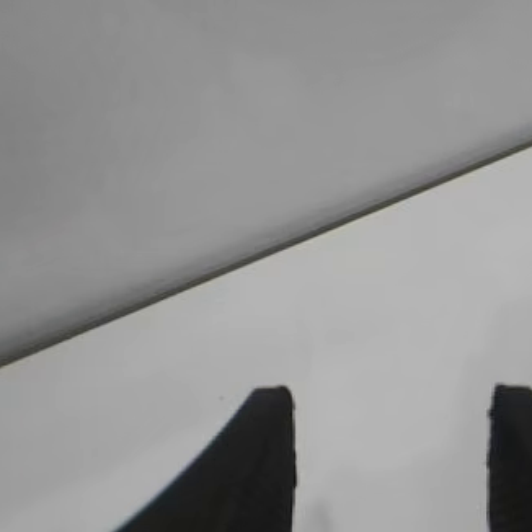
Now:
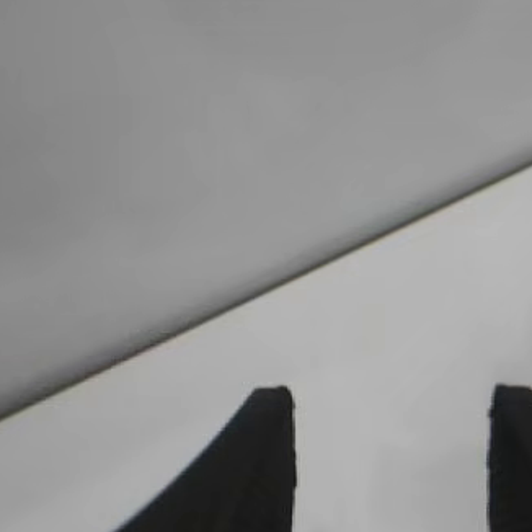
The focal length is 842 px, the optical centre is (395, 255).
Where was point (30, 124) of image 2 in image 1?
[10, 36]
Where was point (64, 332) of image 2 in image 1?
[41, 285]
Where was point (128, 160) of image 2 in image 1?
[122, 91]
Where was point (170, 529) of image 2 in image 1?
on the gripper
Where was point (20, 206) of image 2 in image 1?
out of view
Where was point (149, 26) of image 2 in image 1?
out of view
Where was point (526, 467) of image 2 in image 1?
on the gripper
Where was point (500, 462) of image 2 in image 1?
on the gripper
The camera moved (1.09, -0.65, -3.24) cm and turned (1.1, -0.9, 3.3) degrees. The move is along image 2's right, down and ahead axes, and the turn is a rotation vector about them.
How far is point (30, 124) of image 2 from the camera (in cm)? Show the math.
Match in image 1: (10, 36)
Lens distortion: small
Corrected for the turn = (10, 36) rotated by (-1.1, 0.9, -3.3) degrees = (16, 76)
Shift in y = 76 − 124 = -48 px
Pixels from centre = 76 − 255 = -179 px
Depth = (focal length × move down − pixels from centre × move ahead) / shift = (842 × (-0.65) − (-179) × (-3.24)) / (-48) = (-547.3 − 579.96) / (-48) = -1127.26 / (-48) = 23.5 cm
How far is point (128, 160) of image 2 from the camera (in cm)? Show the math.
Match in image 1: (122, 91)
Lens distortion: small
Corrected for the turn = (122, 91) rotated by (-1.1, 0.9, -3.3) degrees = (129, 124)
Shift in y = 124 − 160 = -36 px
Pixels from centre = 124 − 255 = -131 px
Depth = (focal length × move down − pixels from centre × move ahead) / shift = (842 × (-0.65) − (-131) × (-3.24)) / (-36) = (-547.3 − 424.44) / (-36) = -971.74 / (-36) = 27.0 cm
